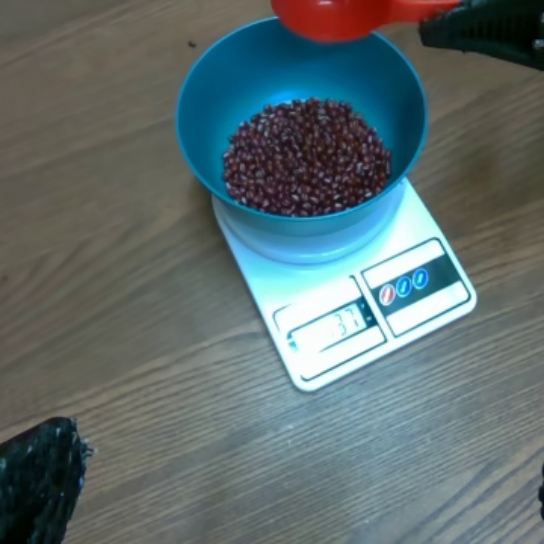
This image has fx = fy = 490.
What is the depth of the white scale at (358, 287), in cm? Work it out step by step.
True span ≈ 15.0 cm
Edge pixels: (254, 299), (429, 216)
Span in the image = √((429 − 254)² + (299 − 216)²) = 194 px
Distance from the camera = focal length × true span ÷ span in the image = 490 × 15.0 ÷ 194 = 37.9 cm
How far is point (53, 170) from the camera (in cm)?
42.8
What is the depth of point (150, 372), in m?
0.363
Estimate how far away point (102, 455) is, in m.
0.341
